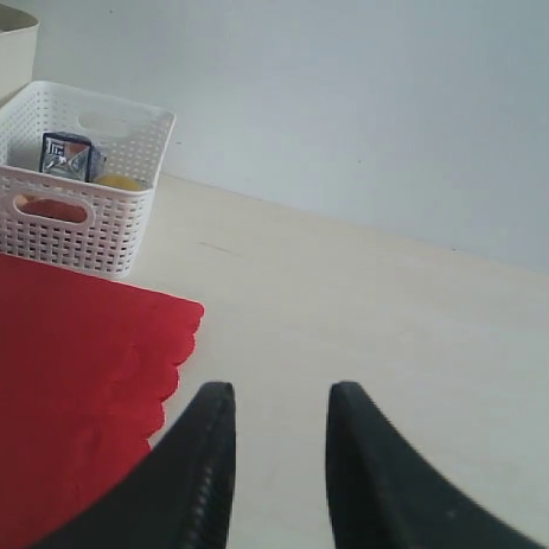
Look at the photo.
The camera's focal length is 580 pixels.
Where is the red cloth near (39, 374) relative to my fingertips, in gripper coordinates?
Left by 15.4 cm, down by 12.8 cm and forward by 23.3 cm.
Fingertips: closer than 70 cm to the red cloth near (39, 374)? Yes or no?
Yes.
